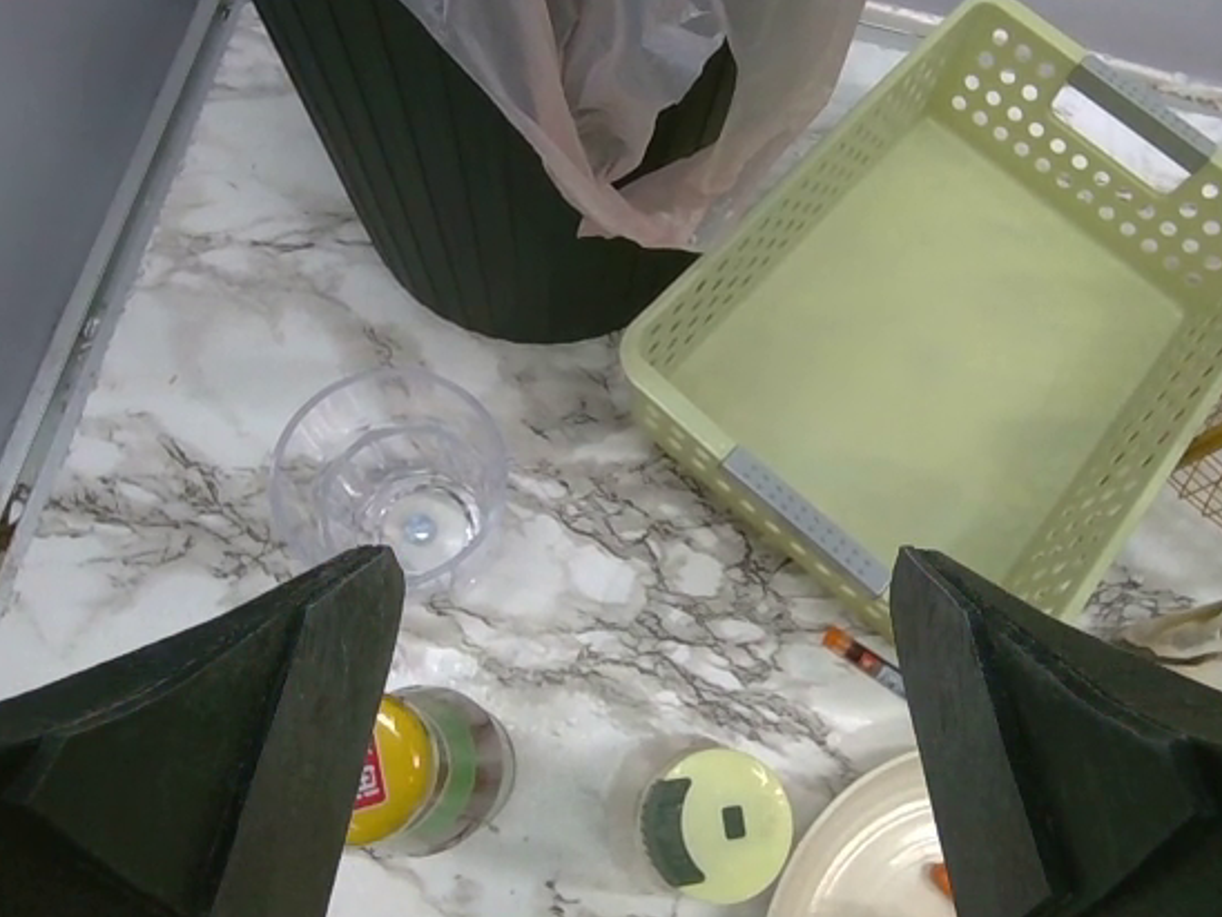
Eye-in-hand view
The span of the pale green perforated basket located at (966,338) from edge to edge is 209 mm.
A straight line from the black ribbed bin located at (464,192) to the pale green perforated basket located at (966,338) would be 282 mm long.
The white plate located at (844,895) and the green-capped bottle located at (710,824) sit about 131 mm from each other.
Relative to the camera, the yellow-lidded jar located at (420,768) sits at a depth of 207 mm.
